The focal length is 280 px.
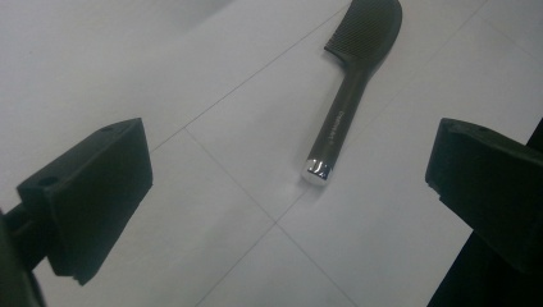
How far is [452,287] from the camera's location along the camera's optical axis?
0.187 m

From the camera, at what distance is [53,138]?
183 mm

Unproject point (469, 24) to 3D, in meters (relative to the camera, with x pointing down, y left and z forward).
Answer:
(-0.130, -0.200, 0.278)

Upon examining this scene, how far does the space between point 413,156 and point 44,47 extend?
291 mm

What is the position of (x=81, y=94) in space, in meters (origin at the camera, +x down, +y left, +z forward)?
(-0.043, 0.135, 0.196)

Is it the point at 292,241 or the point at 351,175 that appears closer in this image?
the point at 292,241

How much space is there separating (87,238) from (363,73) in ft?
0.698

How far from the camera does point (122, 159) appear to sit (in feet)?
0.240

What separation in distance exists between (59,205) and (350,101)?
18.9 centimetres

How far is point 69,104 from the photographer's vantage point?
193 millimetres

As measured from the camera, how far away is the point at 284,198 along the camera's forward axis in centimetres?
19.1

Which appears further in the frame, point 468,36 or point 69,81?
point 468,36

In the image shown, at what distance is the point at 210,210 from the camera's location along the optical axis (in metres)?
0.182

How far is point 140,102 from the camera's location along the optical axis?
0.657ft

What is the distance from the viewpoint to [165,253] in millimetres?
169

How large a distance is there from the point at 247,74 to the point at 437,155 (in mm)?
166

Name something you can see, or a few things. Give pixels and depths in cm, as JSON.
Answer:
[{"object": "comb", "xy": [348, 77], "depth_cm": 21.9}]

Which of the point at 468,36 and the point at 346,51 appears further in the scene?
the point at 468,36
